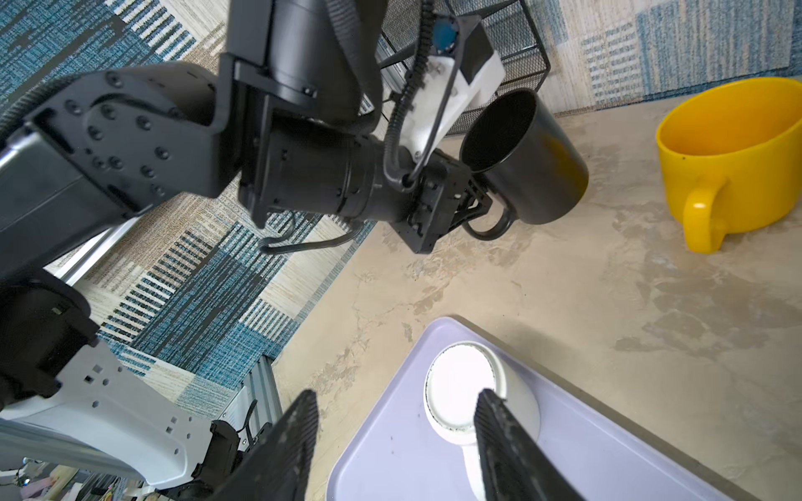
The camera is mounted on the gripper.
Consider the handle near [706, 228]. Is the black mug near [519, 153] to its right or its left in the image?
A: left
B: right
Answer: A
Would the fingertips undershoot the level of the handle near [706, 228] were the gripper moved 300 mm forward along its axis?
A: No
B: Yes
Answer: A
